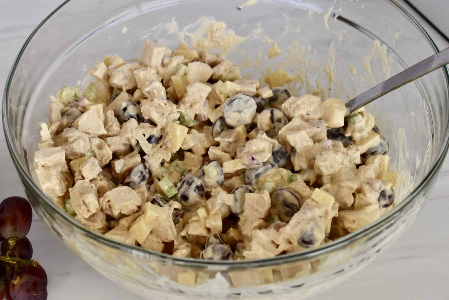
est. length of the diced chicken chunk near 121,200: 24 millimeters
